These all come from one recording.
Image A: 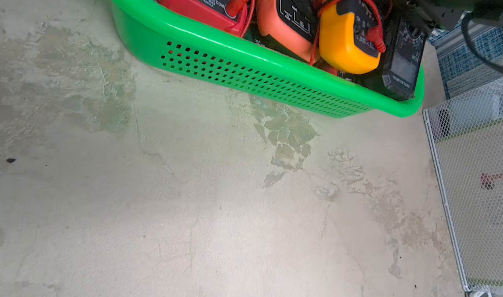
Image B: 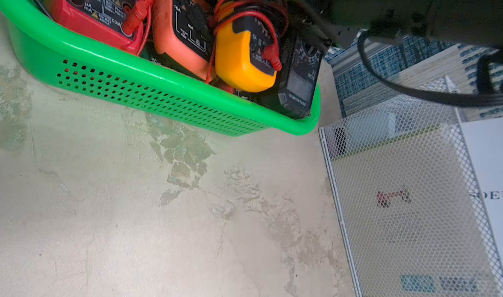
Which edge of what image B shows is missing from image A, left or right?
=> right
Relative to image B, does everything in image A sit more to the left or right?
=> right
